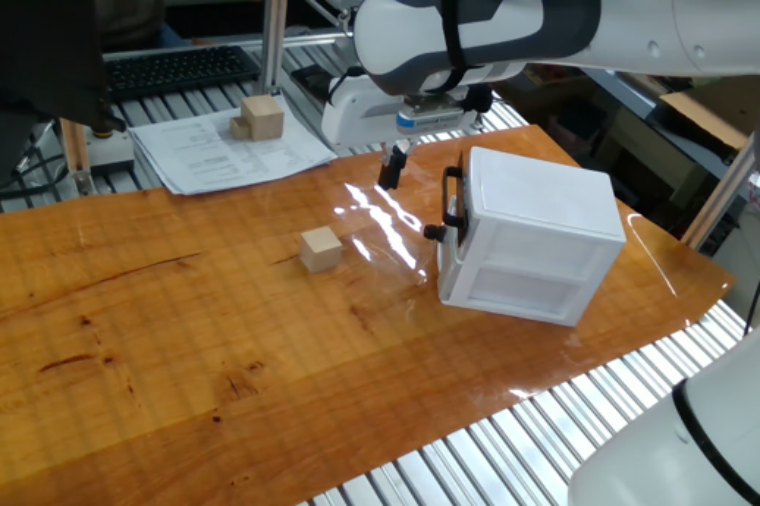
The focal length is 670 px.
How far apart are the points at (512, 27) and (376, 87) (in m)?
0.29
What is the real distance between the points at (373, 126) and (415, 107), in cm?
5.8
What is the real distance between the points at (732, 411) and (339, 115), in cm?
49.2
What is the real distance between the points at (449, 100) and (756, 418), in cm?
51.2
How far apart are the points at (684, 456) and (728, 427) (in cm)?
3.9
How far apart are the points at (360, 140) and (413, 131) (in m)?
0.07
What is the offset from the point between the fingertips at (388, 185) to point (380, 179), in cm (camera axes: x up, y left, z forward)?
0.6, 0.9, -1.0
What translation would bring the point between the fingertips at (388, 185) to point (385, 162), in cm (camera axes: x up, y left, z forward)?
2.5, 0.1, -4.0
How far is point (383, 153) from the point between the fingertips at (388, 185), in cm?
5.6
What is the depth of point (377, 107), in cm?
75.2
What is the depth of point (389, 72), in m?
0.58
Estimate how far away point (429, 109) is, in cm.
79.7
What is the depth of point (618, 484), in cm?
48.9
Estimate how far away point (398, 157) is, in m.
0.84
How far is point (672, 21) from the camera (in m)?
0.42
